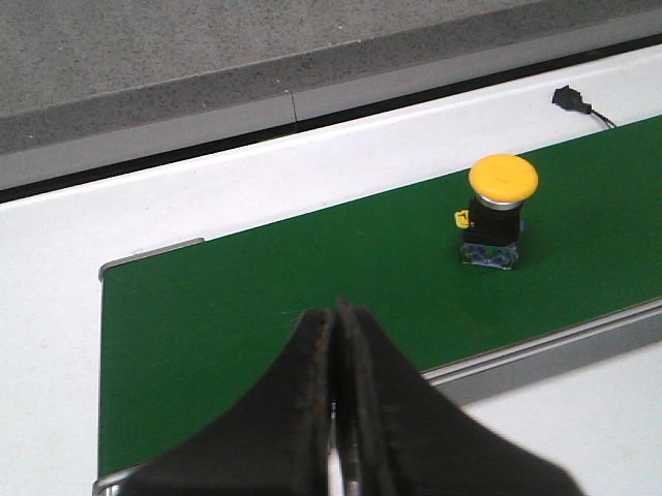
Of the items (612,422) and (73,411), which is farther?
(73,411)

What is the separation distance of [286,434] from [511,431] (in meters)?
0.316

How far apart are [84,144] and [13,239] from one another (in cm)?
11.4

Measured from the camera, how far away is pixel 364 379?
85 millimetres

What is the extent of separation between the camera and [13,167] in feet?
1.698

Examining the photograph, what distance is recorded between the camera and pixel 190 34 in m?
0.538

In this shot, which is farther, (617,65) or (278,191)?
(617,65)

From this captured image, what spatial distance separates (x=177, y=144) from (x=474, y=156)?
0.313m

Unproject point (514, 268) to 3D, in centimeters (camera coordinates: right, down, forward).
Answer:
(12.2, 2.9, 33.9)

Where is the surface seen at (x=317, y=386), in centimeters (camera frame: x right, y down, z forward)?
(-0.2, 2.6, 8.2)

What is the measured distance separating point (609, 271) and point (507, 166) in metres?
0.104

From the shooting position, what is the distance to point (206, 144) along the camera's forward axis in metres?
0.562

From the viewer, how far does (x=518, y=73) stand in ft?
1.960

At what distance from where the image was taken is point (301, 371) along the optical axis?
0.087 m

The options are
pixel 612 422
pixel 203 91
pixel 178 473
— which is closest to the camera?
pixel 178 473

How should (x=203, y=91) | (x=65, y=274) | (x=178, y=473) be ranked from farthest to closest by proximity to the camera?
(x=203, y=91), (x=65, y=274), (x=178, y=473)

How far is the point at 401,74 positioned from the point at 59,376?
0.432 m

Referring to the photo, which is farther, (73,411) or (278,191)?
(278,191)

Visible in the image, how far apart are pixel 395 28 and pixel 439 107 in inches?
4.18

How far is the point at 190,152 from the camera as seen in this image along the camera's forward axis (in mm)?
565

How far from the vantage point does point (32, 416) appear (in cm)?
37.6

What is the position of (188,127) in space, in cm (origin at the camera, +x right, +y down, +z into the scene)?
(-15.1, -10.3, 53.6)

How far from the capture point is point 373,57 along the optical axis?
1.702 ft
